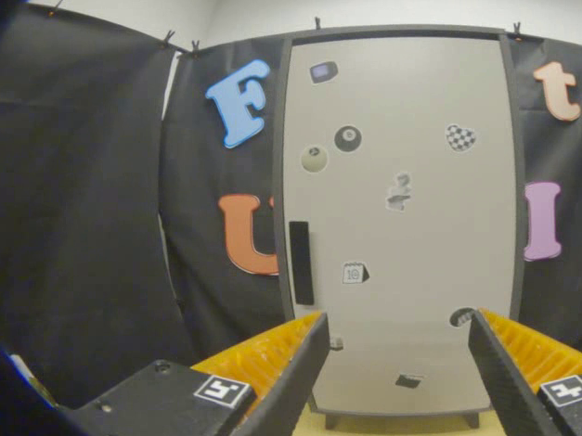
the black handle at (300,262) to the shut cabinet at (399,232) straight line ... 16.1 centimetres
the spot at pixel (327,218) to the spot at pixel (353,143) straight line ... 13.7 centimetres
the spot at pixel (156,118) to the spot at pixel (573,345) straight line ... 201.0 centimetres
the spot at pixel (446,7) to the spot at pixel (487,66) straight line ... 97.6 centimetres
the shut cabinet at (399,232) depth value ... 42.5 centimetres
